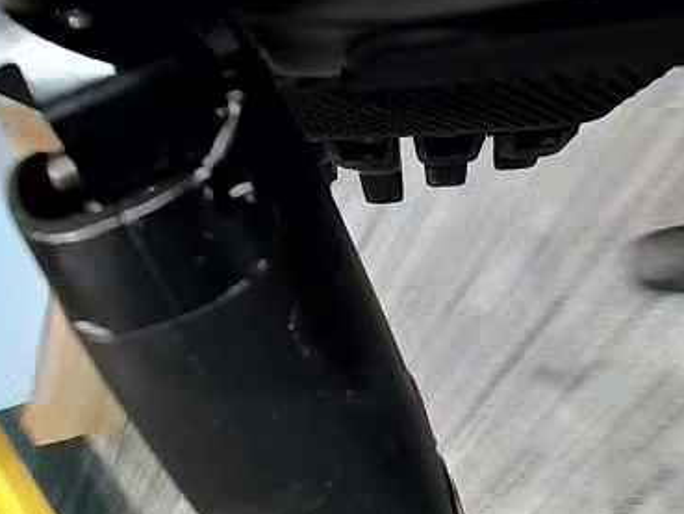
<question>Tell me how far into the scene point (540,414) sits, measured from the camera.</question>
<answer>0.633 m.</answer>
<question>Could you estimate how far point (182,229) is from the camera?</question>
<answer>0.064 m.</answer>
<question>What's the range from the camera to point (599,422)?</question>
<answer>0.592 m.</answer>
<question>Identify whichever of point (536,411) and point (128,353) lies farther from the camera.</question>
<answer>Point (536,411).</answer>
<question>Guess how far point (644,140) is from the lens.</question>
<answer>0.570 m.</answer>
